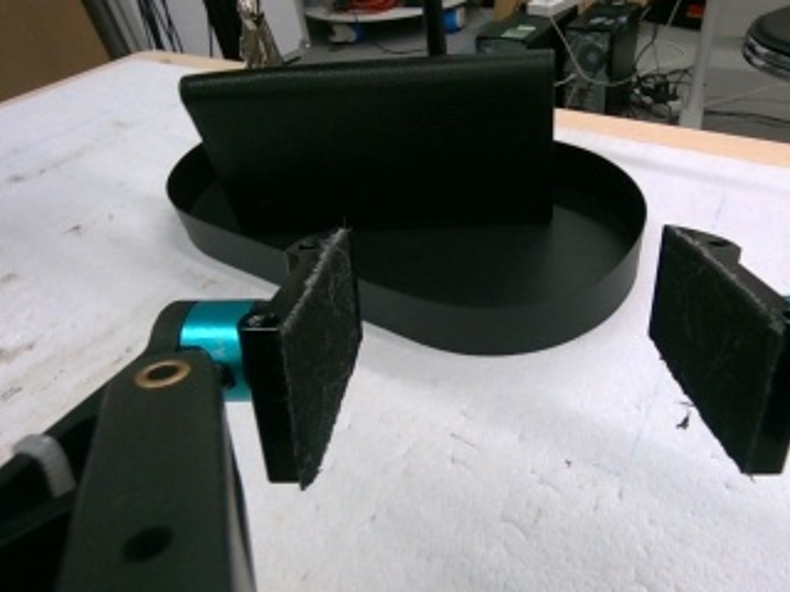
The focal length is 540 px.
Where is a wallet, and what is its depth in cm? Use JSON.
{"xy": [403, 141], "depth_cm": 27.5}
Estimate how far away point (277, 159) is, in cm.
28.6
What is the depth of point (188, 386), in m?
0.070
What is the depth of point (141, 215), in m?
0.354
